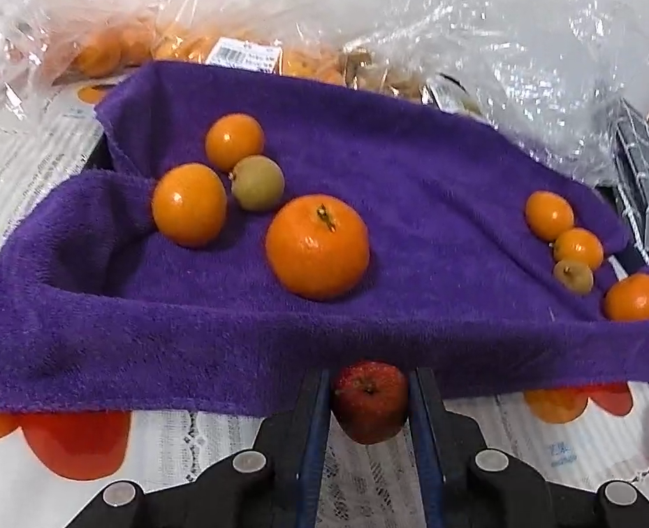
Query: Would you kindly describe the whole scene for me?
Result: A purple towel is spread out with several orange fruits and a couple of smaller brownish ones on it, in groups to the left and right. Behind it are clear plastic bags, some with orange items inside, and beneath it is a light printed surface with red and orange shapes. In the foreground, two dark gripper fingers hold a small red fruit.
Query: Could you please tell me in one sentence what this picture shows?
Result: A gripper holds a small red fruit in front of a purple towel with orange and brownish-green fruits resting on it.
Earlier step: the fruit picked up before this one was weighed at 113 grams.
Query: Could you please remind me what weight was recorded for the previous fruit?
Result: 113 grams
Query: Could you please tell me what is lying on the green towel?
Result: The towel is purple; fruits lie on it.
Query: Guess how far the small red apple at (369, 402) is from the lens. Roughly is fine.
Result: 11 centimeters
